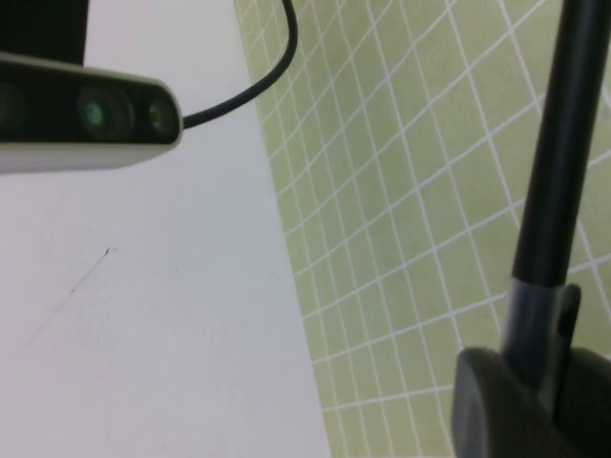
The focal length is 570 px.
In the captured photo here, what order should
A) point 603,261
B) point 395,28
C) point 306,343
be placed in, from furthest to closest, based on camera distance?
1. point 306,343
2. point 395,28
3. point 603,261

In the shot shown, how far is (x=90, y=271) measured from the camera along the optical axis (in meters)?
0.573

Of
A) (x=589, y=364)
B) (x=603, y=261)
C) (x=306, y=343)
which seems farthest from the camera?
(x=306, y=343)

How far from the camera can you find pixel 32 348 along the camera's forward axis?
20.70 inches

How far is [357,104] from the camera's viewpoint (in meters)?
0.542

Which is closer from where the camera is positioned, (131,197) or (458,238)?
(458,238)

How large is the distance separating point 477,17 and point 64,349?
44.7 centimetres

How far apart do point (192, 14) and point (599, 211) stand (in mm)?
612

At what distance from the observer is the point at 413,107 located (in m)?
0.467

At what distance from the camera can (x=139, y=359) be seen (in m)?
0.567

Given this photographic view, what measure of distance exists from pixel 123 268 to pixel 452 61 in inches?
14.77

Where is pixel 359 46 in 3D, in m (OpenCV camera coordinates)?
(0.053, -0.175, 0.531)

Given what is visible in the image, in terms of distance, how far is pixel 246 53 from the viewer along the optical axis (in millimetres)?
787

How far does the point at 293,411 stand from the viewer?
63.1cm

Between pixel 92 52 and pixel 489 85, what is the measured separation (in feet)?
1.572

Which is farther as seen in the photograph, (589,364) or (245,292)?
(245,292)

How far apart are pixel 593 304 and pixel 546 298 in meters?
0.227

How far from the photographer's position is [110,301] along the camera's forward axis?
57.4 cm

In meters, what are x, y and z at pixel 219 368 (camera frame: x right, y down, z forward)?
(-0.087, 0.139, 0.606)

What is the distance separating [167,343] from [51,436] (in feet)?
0.435

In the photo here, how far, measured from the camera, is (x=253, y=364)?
0.627 meters

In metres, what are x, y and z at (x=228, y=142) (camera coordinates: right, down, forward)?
(-0.091, -0.116, 0.714)
